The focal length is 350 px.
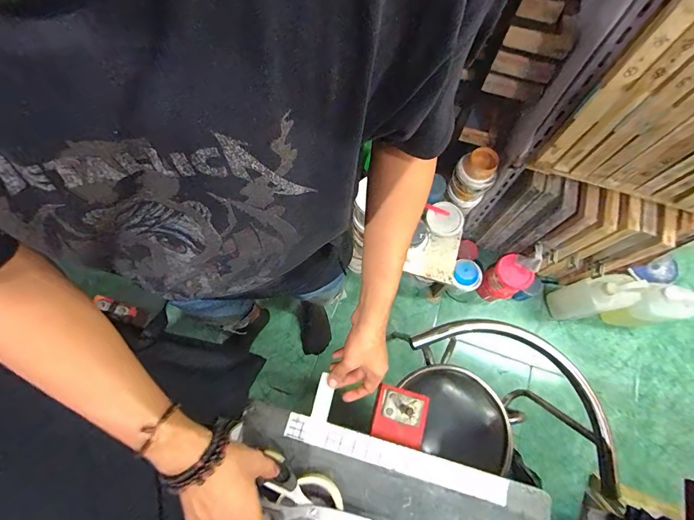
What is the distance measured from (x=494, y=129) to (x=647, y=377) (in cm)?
119.1

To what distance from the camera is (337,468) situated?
0.50 m

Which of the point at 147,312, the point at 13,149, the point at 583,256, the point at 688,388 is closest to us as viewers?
the point at 13,149

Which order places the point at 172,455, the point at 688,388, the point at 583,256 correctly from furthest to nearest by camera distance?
the point at 688,388
the point at 583,256
the point at 172,455

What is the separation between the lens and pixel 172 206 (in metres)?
0.25

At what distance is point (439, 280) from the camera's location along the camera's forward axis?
1.26 m

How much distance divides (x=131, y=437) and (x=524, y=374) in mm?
1440

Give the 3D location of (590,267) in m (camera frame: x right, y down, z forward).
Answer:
(0.825, 0.023, 1.156)

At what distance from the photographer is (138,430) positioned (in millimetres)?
345

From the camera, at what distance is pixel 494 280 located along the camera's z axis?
133.8 centimetres

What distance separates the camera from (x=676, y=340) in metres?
1.41

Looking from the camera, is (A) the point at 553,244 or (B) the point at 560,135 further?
(A) the point at 553,244

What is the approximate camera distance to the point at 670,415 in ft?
4.36

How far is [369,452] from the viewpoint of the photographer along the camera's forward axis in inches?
19.82

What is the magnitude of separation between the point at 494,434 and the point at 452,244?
0.67 metres

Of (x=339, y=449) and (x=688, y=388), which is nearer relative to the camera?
(x=339, y=449)

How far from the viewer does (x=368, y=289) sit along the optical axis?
0.47 m

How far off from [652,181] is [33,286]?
1.18 meters

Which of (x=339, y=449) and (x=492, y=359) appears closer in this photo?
(x=339, y=449)

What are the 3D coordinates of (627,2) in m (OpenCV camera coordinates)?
(0.495, -0.455, 0.592)

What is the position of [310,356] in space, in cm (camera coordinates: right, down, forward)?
(-14.5, 37.9, 138.7)

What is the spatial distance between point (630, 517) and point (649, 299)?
99.9 centimetres

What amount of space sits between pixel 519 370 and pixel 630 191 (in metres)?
0.81
